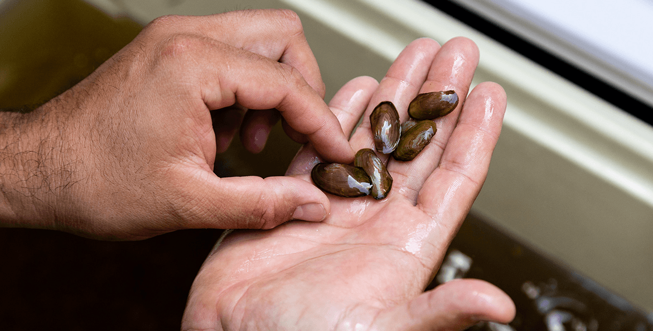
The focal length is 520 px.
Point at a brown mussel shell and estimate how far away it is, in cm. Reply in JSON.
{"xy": [342, 179], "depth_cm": 23.9}
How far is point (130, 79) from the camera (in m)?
0.22
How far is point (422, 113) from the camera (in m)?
0.26
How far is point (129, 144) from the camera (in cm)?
21.5
